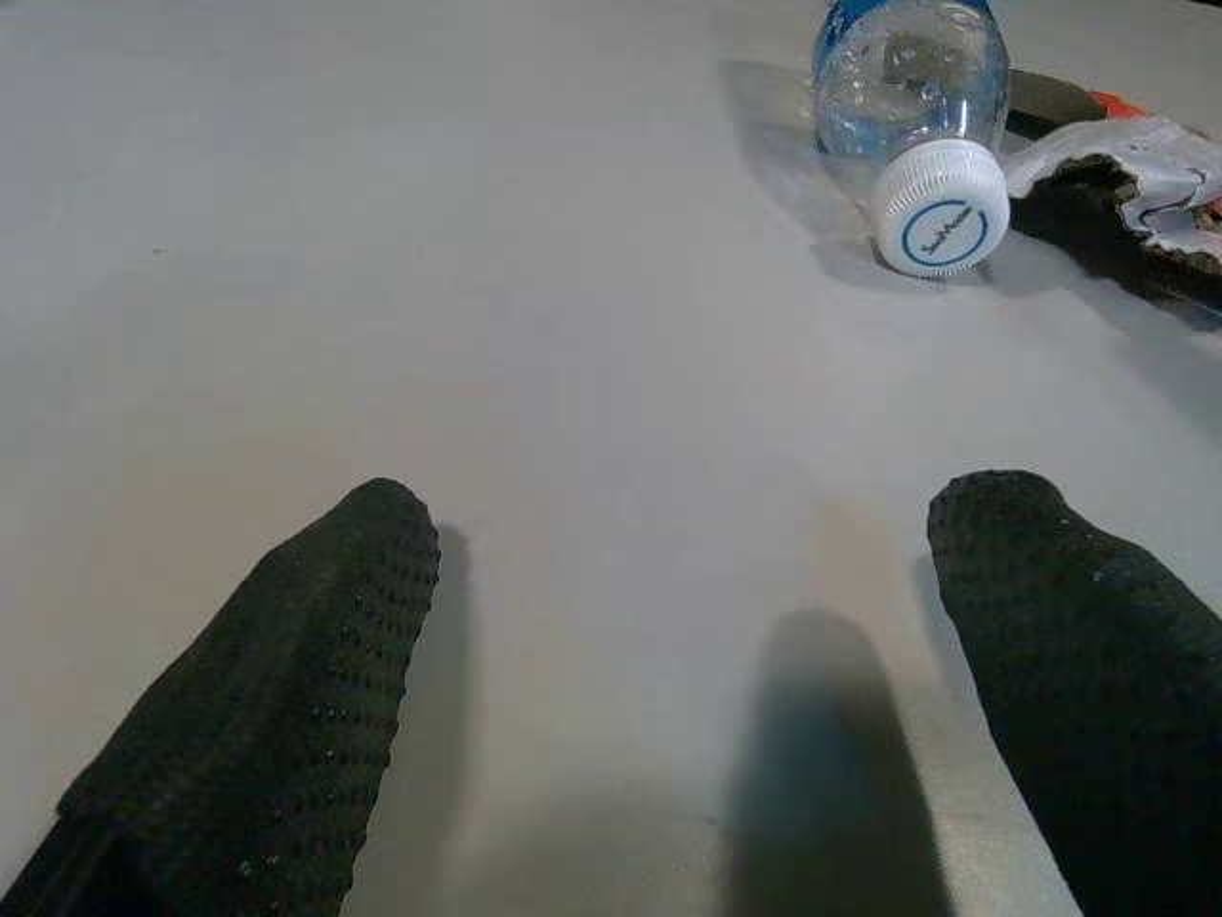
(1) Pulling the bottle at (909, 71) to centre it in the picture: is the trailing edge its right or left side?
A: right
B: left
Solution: A
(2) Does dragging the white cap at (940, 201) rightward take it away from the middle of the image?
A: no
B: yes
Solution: B
